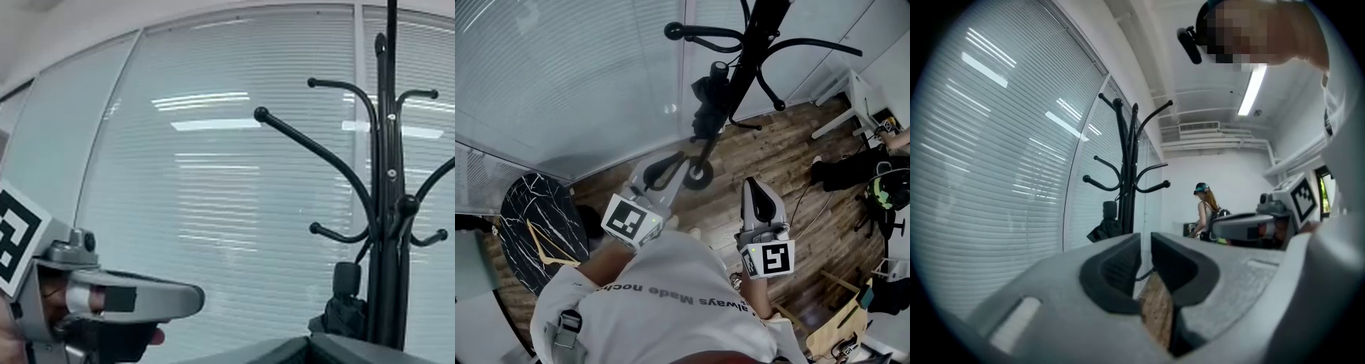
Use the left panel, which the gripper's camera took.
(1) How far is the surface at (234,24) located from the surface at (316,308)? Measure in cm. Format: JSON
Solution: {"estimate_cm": 143.7}
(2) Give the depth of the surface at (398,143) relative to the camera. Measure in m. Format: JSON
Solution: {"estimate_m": 0.314}
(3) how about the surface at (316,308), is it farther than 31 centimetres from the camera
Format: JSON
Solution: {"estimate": true}
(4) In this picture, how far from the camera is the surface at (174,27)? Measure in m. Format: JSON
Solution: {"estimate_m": 1.448}
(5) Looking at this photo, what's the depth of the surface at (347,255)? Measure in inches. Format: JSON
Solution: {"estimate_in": 26.4}
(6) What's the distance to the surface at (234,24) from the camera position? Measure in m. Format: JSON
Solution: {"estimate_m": 1.259}
